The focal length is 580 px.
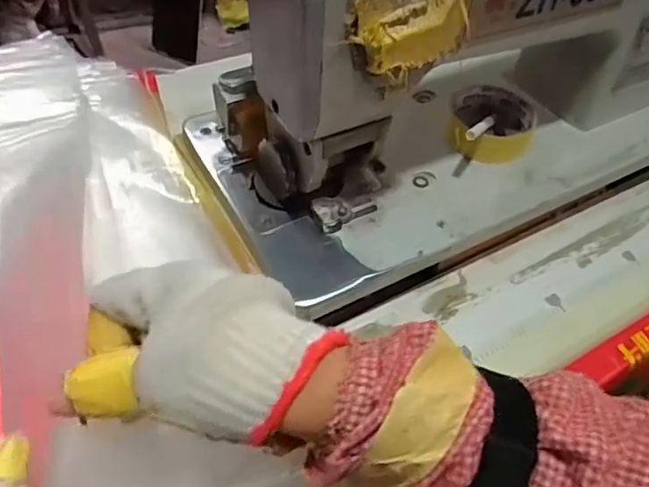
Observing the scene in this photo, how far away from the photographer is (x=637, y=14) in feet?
1.54

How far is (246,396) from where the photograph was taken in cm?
23.0

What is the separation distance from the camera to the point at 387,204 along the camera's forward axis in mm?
475

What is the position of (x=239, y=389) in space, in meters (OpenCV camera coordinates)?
(-0.033, 0.056, 0.231)

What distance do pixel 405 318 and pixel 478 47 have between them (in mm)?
220

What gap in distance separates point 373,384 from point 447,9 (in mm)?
241

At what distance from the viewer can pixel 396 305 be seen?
47.9cm

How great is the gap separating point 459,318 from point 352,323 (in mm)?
87

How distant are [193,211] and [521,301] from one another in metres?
0.28

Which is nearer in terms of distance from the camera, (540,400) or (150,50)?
(540,400)

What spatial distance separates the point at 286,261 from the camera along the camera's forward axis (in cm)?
43.7

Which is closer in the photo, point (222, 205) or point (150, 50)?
point (222, 205)

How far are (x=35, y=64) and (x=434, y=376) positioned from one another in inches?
20.59

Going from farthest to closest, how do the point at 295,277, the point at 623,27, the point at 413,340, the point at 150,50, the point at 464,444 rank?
1. the point at 150,50
2. the point at 623,27
3. the point at 295,277
4. the point at 413,340
5. the point at 464,444

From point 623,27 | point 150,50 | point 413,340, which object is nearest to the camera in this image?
point 413,340

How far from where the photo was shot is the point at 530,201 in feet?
1.65

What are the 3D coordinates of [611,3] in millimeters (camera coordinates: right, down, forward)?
(234, -195, 446)

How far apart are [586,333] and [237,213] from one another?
11.81 inches

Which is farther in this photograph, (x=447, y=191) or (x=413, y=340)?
(x=447, y=191)

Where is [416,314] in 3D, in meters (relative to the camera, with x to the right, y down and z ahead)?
(0.076, 0.058, 0.475)

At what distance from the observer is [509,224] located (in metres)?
0.49

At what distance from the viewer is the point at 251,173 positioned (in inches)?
19.37

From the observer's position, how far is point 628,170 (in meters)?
0.54
